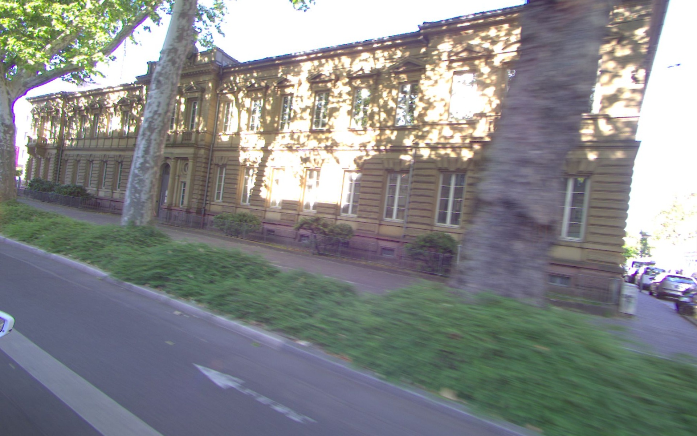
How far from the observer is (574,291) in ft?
40.9

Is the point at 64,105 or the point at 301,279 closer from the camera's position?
the point at 301,279

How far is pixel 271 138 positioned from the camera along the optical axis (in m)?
21.1

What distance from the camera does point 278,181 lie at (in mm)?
22441

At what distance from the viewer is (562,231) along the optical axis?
4385 millimetres

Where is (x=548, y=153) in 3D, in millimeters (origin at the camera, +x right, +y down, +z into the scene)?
(2345, -847, 4234)

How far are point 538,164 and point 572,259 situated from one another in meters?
10.5

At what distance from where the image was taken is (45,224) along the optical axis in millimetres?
9666

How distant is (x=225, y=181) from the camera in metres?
22.8

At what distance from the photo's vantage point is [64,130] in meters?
35.1

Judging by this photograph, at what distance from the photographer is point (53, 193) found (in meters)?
28.3

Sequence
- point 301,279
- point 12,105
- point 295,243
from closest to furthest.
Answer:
point 301,279 < point 12,105 < point 295,243

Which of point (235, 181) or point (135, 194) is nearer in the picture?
point (135, 194)

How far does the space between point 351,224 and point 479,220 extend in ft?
44.6

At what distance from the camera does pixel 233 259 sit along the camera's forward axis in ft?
22.4

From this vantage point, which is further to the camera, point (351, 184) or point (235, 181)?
point (235, 181)

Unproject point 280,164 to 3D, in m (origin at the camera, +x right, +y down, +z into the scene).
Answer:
(-4.01, -3.47, 20.53)

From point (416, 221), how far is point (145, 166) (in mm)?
10450

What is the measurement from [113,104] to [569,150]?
3573cm

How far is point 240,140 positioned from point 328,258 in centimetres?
1204

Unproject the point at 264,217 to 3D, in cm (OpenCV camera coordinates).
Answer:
(-505, -61, 2109)

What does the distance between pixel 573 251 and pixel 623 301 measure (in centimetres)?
273

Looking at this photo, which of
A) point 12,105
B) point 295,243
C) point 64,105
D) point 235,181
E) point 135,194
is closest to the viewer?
point 135,194
